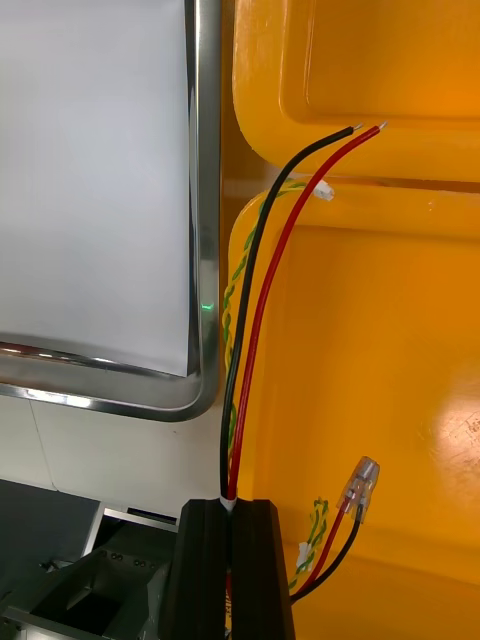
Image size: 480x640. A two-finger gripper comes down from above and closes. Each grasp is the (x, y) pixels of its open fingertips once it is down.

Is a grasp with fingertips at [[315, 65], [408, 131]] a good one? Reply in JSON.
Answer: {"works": false, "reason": "slips"}

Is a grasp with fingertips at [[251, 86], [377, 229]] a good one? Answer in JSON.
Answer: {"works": true}

